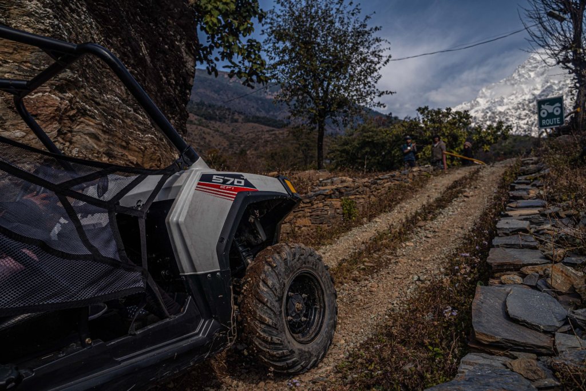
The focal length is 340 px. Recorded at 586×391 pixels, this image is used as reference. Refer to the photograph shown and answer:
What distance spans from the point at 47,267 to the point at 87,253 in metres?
0.18

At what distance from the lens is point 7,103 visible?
325cm

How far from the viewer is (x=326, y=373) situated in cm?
271

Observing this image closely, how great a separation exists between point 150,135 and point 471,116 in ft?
59.2

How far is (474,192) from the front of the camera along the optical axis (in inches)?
377

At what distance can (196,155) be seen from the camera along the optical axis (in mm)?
2375

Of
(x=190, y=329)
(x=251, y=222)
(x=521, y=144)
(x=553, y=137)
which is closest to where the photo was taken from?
(x=190, y=329)

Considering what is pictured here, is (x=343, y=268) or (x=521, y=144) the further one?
(x=521, y=144)

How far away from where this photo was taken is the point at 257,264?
7.98ft

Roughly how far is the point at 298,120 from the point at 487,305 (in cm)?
1437

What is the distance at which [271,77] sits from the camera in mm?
15188

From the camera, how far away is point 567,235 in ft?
12.8

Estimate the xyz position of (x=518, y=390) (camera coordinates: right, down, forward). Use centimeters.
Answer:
(120, 103, 182)

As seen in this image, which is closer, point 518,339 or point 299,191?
point 518,339

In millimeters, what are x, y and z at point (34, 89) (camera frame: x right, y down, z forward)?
(-1663, -682, 2203)

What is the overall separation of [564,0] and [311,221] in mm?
11817

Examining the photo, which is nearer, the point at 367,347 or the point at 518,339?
the point at 518,339

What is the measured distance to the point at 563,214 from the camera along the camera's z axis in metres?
4.62

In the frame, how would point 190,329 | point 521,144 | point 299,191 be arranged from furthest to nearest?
point 521,144, point 299,191, point 190,329

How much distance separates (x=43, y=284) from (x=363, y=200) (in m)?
8.56

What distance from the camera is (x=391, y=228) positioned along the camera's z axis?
7.10m

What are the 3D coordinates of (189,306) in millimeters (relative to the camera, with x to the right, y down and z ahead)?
(-623, 667, 2068)

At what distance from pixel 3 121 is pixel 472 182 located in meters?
11.6
